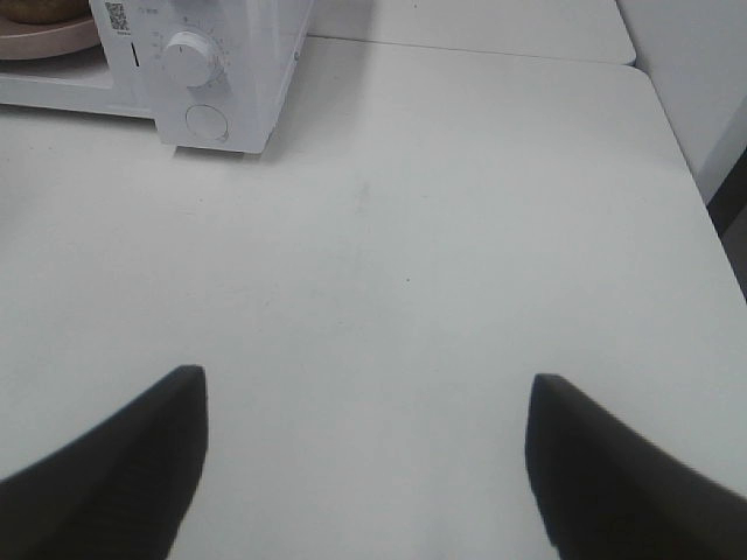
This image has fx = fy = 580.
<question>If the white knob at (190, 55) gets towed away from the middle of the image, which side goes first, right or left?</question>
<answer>left</answer>
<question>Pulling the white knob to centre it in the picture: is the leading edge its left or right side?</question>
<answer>right</answer>
